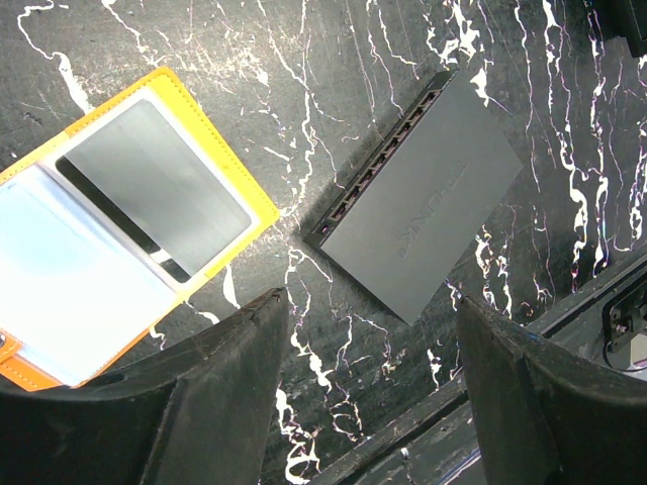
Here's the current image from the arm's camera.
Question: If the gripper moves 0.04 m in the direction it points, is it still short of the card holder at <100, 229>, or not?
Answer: yes

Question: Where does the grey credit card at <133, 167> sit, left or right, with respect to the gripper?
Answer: Pretty sure it's left.

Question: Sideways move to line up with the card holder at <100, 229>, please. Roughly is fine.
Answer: For the card holder at <100, 229>: 14 cm left.

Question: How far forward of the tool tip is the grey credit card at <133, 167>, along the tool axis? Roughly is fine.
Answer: 9 cm ahead.

